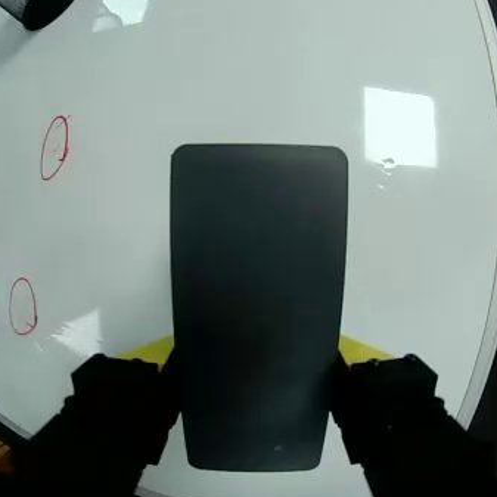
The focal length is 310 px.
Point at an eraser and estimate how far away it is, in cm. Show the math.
Location: (257, 295)
Opposite edges: (173, 308), (341, 308)
Span in pixels = 341 − 173 = 168 px
Physical span ≈ 4.8 cm
Depth = focal length × physical span / span in pixels = 310 × 4.8 / 168 = 8.9 cm
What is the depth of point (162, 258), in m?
0.189
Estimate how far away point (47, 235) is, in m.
0.202
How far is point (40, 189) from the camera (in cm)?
20.5
